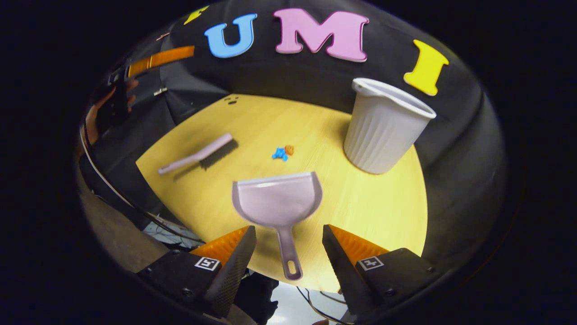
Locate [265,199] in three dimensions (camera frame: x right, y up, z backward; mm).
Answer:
(-55, -88, -320)

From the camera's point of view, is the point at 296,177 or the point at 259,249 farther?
the point at 296,177

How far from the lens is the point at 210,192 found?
0.332 meters

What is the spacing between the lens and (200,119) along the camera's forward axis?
61.2 cm

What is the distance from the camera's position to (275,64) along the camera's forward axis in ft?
1.700

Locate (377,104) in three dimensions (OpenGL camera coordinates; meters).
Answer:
(0.186, 0.147, -0.240)

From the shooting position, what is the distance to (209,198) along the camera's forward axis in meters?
0.318

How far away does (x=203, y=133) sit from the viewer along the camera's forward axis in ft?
1.698

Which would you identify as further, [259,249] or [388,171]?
[388,171]

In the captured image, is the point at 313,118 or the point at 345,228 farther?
the point at 313,118

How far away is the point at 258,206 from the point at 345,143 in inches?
12.89

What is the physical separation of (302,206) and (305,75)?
1.973 ft

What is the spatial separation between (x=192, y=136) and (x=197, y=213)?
0.401 m

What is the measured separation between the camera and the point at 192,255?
6.3 centimetres

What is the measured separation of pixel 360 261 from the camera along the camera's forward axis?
0.208ft

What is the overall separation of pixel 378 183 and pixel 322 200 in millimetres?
175

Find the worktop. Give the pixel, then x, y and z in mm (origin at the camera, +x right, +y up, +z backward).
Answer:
[374,207], at (209, -115, -298)

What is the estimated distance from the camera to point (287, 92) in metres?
0.667
